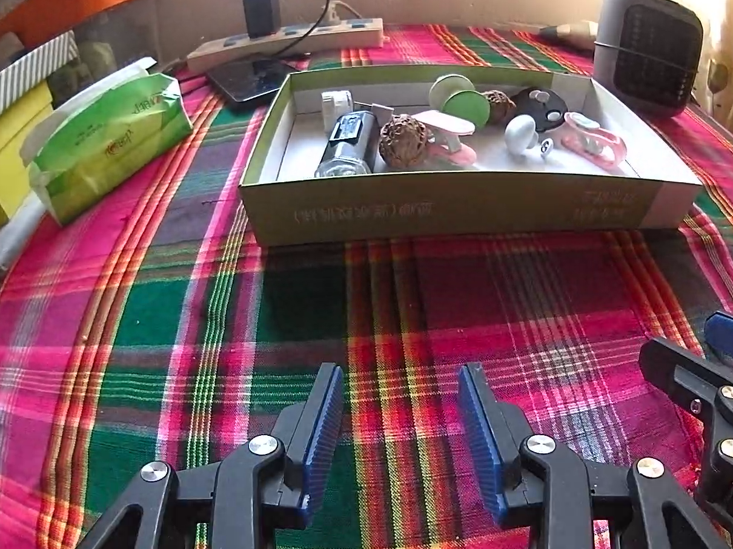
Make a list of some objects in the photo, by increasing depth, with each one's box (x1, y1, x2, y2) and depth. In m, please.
- shallow cardboard box: [240, 65, 702, 246]; 0.155 m
- brown woven ball: [379, 114, 430, 169]; 0.185 m
- pink plastic clip: [413, 110, 477, 167]; 0.190 m
- brown woven ball: [483, 90, 516, 125]; 0.226 m
- black smartphone: [207, 59, 297, 109]; 0.289 m
- power strip: [187, 18, 383, 74]; 0.367 m

